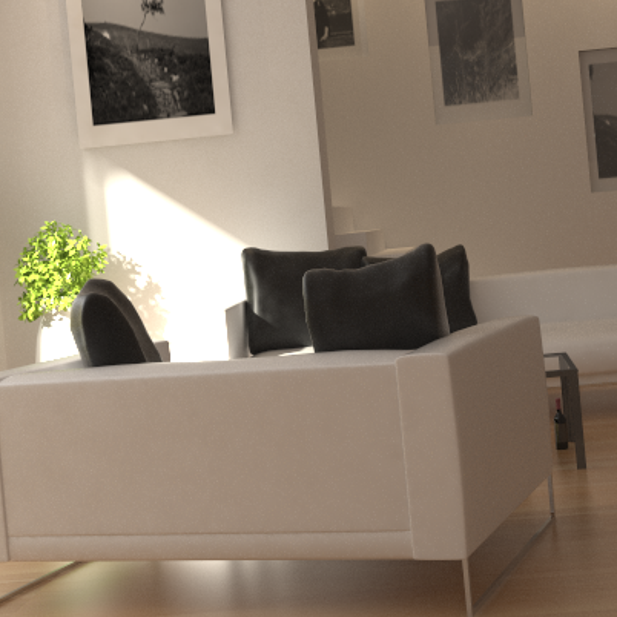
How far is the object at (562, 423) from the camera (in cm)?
630.7
